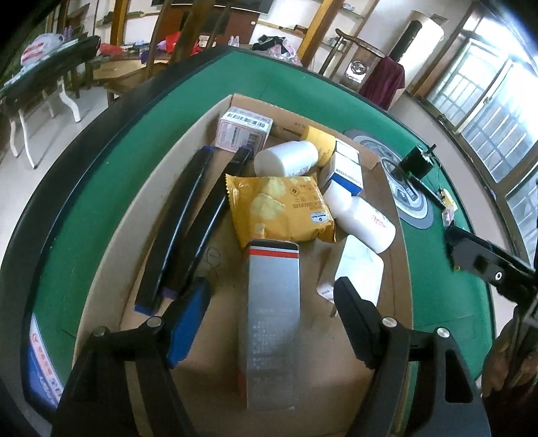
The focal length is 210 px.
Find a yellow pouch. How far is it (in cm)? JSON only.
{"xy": [277, 208], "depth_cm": 12.8}
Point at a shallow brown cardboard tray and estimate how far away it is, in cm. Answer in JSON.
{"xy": [333, 381], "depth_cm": 11.1}
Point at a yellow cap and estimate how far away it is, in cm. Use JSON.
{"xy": [323, 142], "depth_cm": 18.2}
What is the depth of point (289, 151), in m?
0.154
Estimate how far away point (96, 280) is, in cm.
6.8
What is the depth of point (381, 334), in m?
0.067
